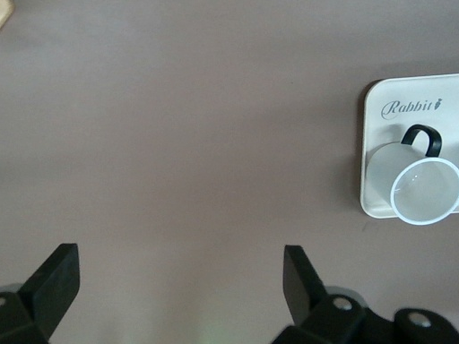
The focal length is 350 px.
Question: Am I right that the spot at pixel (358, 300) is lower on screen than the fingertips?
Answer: yes

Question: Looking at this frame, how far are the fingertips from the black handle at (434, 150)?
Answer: 42.2 cm

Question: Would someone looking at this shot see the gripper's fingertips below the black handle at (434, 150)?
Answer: yes

